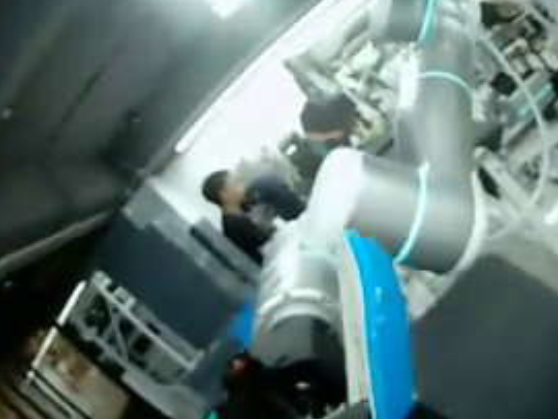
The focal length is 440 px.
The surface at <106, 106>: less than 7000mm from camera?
yes
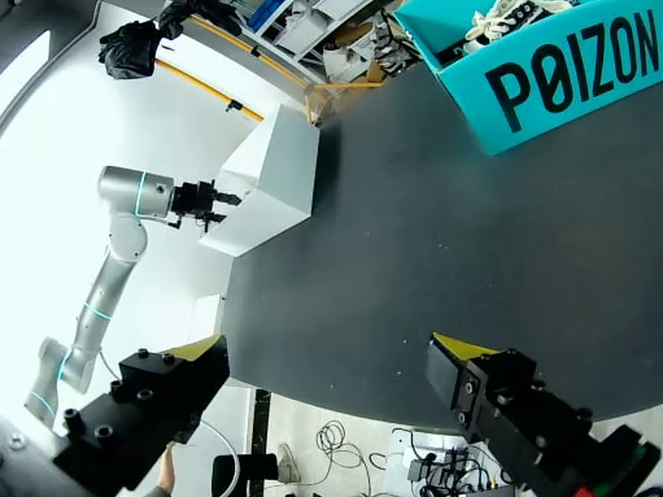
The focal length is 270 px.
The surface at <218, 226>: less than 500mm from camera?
no
